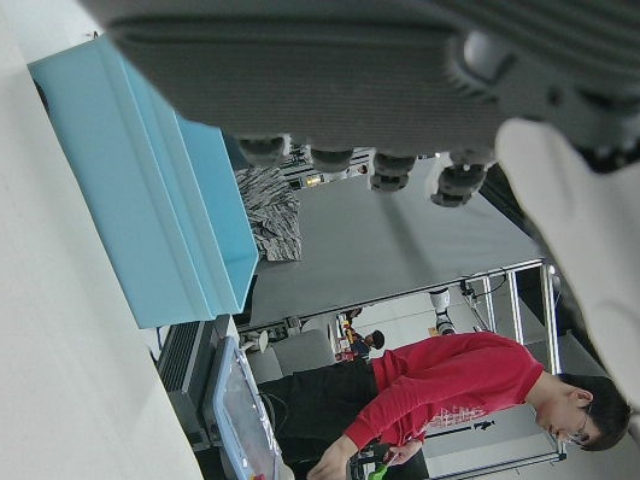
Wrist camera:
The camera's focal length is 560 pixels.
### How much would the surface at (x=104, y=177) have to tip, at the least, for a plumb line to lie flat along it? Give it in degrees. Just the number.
1

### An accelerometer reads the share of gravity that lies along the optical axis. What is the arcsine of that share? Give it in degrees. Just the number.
5

